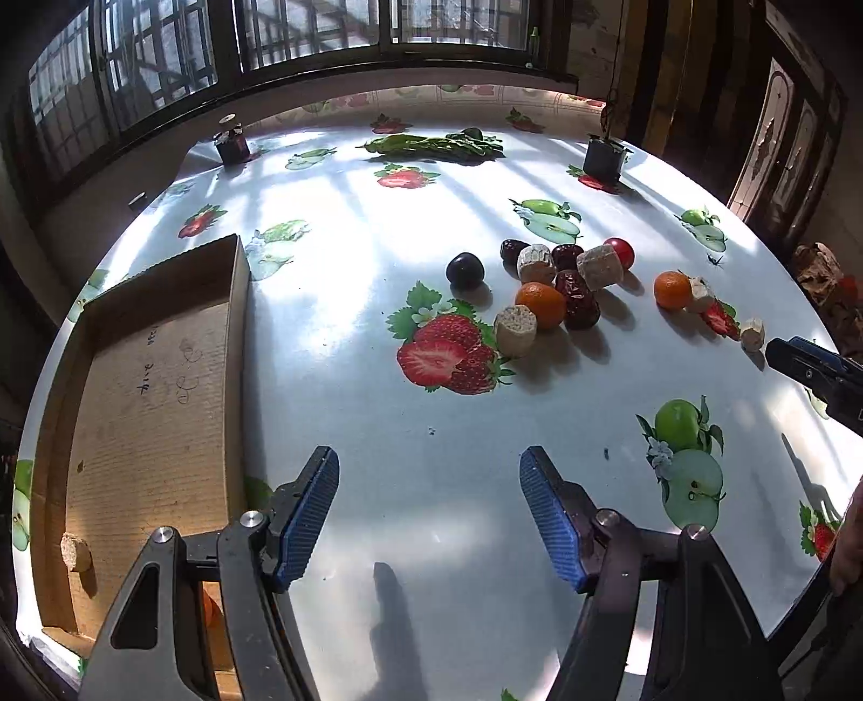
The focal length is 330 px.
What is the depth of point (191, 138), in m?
0.697
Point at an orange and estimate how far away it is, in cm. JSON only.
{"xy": [541, 305], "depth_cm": 18.9}
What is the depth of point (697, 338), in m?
0.208
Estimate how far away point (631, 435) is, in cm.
16.5
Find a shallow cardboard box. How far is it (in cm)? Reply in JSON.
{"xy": [157, 399], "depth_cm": 17.2}
